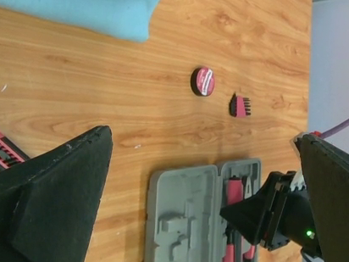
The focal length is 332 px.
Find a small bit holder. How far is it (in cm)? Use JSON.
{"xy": [240, 107], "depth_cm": 57.4}
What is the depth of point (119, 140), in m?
0.386
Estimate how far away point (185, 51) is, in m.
0.473
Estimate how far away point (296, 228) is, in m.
0.404
